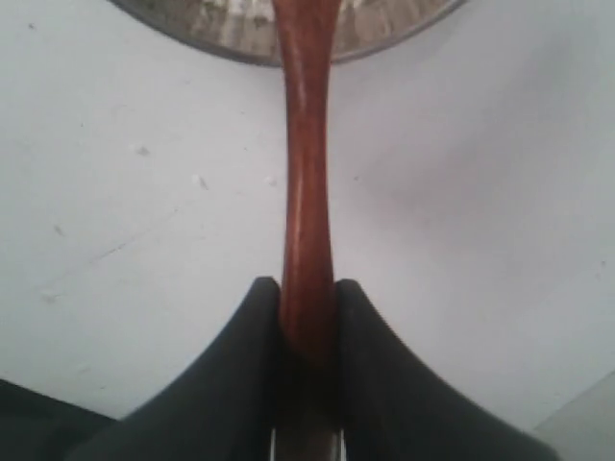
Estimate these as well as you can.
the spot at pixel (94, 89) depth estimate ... 17.8 centimeters
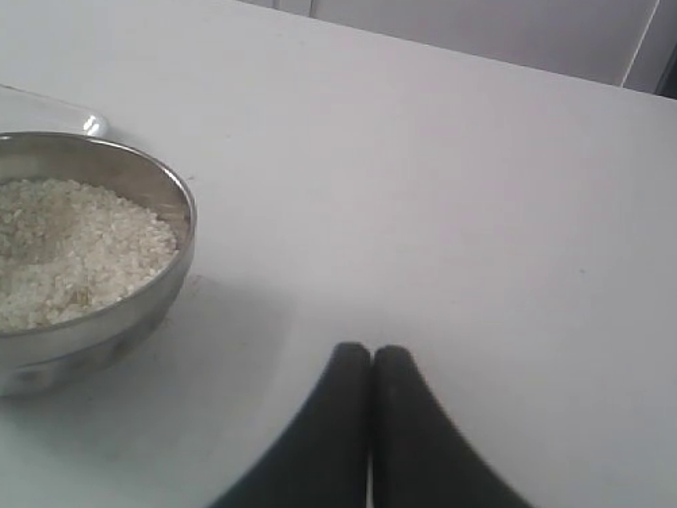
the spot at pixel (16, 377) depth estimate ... 26.5 centimeters
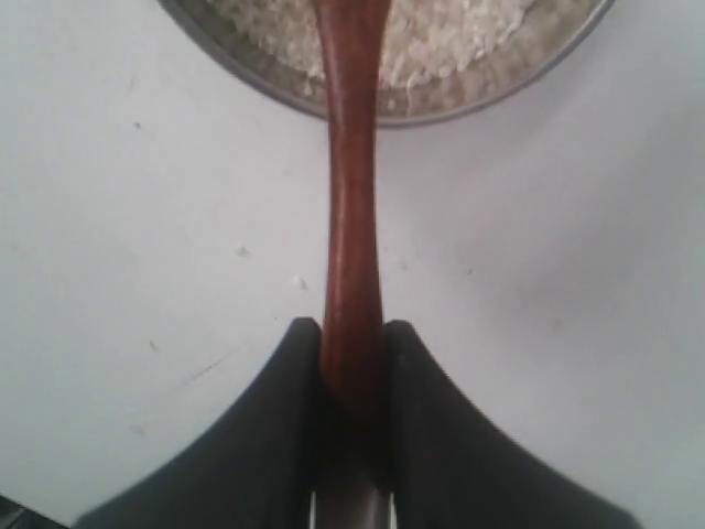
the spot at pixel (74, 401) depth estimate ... 21.1 centimeters
